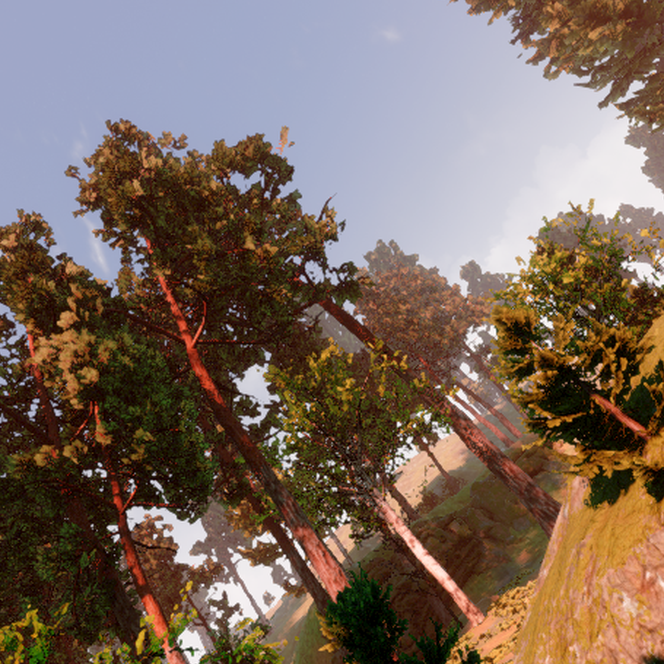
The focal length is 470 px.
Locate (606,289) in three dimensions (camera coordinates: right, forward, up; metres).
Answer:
(9.75, 17.57, 1.45)

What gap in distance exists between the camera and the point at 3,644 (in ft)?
16.9

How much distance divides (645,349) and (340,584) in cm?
1465

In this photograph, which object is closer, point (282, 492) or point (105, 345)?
point (105, 345)

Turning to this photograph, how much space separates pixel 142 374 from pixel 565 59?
63.5 m

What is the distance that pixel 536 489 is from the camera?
28792mm

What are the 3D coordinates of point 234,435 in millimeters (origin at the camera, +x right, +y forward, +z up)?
(-4959, 22770, -5225)

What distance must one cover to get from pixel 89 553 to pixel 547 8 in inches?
2815

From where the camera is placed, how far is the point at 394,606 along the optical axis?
33.5 meters

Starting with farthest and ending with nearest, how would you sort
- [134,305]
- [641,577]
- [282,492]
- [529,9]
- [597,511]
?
1. [529,9]
2. [134,305]
3. [282,492]
4. [597,511]
5. [641,577]

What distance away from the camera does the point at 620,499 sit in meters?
8.63

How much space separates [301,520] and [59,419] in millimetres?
14796

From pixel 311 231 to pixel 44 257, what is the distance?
17326 mm

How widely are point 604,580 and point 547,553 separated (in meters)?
5.08

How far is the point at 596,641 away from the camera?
7.26 meters

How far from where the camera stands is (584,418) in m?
9.39

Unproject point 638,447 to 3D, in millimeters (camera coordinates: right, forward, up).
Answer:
(5595, 8880, -2154)

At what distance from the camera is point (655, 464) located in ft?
23.6

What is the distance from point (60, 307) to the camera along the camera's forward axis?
23853 mm

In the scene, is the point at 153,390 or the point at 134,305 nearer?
the point at 153,390

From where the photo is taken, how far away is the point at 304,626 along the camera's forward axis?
124 feet

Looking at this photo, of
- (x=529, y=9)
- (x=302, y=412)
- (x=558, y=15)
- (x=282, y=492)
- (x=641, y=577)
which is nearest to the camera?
(x=641, y=577)

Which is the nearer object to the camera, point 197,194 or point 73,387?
point 73,387
